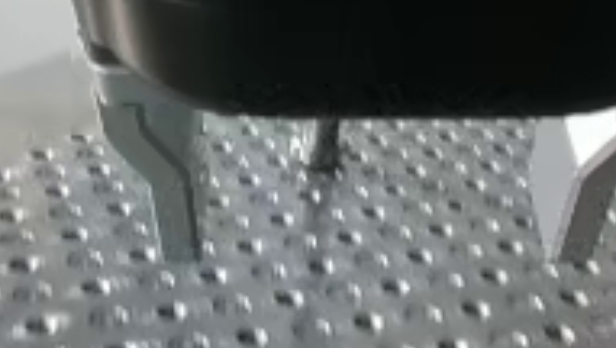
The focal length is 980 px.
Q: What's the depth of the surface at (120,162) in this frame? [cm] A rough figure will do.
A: 30
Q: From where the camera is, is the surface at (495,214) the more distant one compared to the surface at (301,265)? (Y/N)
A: Y
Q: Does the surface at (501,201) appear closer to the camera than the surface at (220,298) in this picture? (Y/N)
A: N
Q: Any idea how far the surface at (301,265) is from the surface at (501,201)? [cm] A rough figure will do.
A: 8
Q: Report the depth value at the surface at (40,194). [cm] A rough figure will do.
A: 27
